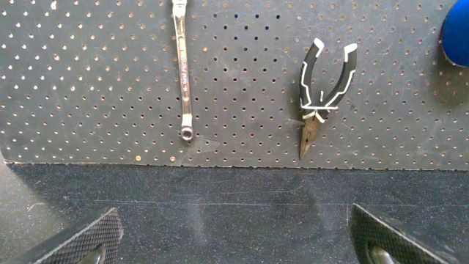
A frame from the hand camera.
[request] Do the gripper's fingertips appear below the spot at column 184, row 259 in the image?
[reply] No.
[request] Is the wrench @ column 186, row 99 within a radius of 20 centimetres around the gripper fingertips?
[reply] No.
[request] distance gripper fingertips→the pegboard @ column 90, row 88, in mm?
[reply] Approx. 312 millimetres.
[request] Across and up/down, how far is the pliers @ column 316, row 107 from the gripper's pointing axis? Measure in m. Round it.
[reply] Right 0.10 metres and down 0.03 metres.
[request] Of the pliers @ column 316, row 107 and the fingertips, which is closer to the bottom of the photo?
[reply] The fingertips.
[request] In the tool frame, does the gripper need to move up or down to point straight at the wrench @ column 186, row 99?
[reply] Down.
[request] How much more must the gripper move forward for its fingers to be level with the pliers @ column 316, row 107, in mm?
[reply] Approx. 215 millimetres.
